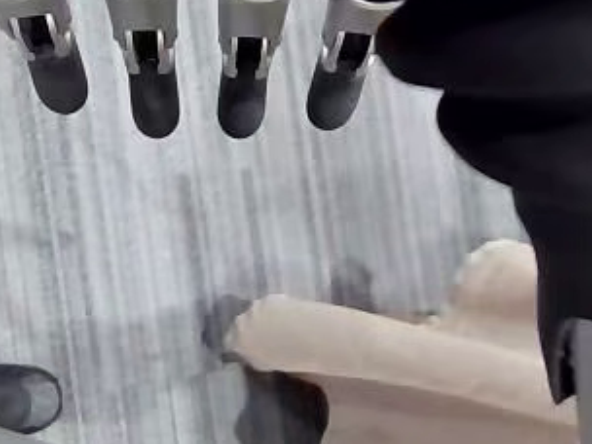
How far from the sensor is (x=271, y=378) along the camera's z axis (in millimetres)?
653

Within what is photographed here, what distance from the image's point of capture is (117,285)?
0.60 meters

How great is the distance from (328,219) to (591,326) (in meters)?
0.61

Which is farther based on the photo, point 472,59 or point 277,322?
point 277,322

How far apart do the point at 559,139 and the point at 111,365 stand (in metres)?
0.60

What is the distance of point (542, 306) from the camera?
0.271 feet

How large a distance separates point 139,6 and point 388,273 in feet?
1.95

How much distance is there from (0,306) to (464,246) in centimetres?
52.8

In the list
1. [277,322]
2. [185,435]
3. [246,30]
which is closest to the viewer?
[246,30]

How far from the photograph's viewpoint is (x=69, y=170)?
0.59 metres

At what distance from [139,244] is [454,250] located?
1.248 feet

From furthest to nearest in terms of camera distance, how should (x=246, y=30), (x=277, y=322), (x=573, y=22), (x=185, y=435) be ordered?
(x=185, y=435) → (x=277, y=322) → (x=246, y=30) → (x=573, y=22)

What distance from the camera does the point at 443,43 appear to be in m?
0.06

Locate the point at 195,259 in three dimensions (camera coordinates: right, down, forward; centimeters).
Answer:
(-10.8, 4.1, 62.8)

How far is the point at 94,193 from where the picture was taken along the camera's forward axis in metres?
0.59

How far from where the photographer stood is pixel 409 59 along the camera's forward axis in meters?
0.07

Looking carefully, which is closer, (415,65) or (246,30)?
(415,65)

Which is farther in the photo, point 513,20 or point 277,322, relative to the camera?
point 277,322

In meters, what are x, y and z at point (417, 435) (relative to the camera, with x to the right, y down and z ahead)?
(0.099, 0.175, 0.494)

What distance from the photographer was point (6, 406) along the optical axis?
19.79 inches

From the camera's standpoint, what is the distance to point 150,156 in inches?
24.18

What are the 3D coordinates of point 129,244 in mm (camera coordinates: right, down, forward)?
(-174, 23, 605)
